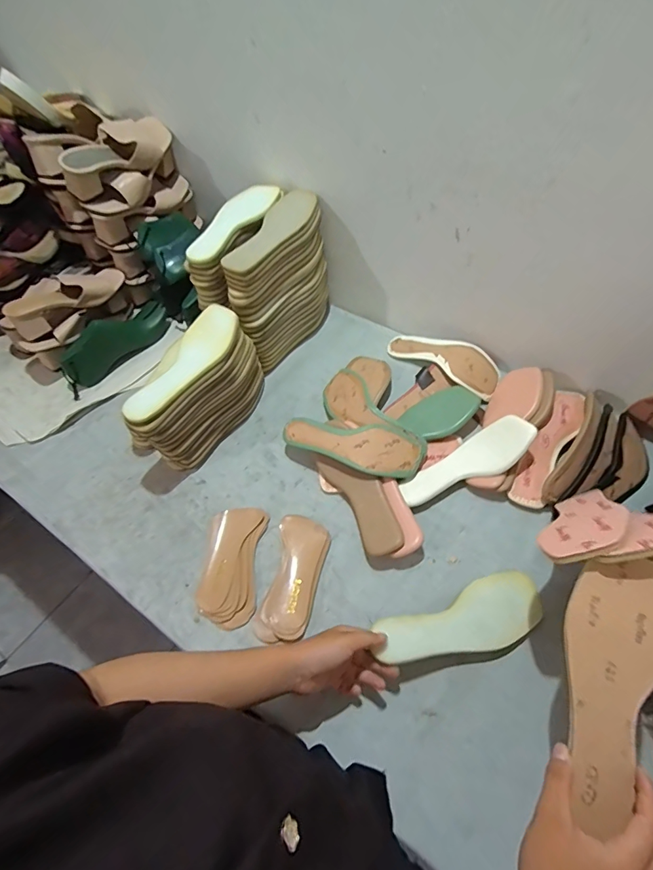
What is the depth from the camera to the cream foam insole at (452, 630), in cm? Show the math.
Edge pixels: (378, 659), (539, 595)
Physical size across the view ~ 22.2 cm
Size in pixels = sqrt((539 - 378)**2 + (659 - 595)**2) = 173 px
Focal length ~ 420 px
Distance = focal length * physical size / size in pixels = 420 * 22.2 / 173 = 53.9 cm
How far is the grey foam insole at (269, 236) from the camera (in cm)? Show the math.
Edge pixels: (307, 190), (228, 275)
Physical size across the view ~ 19.9 cm
Size in pixels = sqrt((307 - 228)**2 + (275 - 190)**2) = 116 px
Distance = focal length * physical size / size in pixels = 420 * 19.9 / 116 = 72.1 cm
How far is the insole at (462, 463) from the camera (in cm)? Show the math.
Edge pixels: (405, 502), (535, 426)
Physical size across the view ~ 23.6 cm
Size in pixels = sqrt((535 - 405)**2 + (502 - 426)**2) = 151 px
Distance = focal length * physical size / size in pixels = 420 * 23.6 / 151 = 65.6 cm
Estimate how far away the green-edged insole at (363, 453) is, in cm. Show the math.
Edge pixels: (288, 423), (422, 464)
Physical size across the view ~ 22.6 cm
Size in pixels = sqrt((422 - 288)**2 + (464 - 423)**2) = 140 px
Distance = focal length * physical size / size in pixels = 420 * 22.6 / 140 = 67.8 cm
